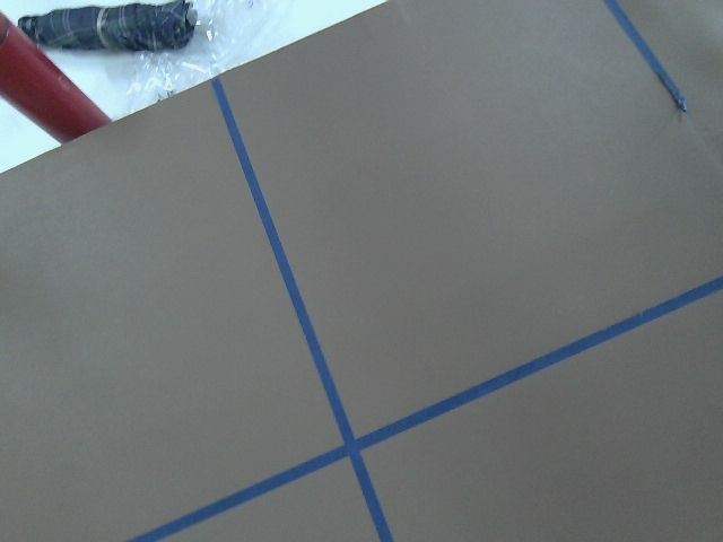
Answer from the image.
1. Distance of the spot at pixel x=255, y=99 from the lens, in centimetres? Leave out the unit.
54.0
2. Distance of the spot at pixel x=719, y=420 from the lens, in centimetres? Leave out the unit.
43.0
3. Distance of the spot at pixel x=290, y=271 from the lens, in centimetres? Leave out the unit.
48.3
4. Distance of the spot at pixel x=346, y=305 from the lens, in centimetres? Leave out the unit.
47.2
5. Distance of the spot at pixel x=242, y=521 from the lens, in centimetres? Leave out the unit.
42.1
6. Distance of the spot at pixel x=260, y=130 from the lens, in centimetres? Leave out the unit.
52.9
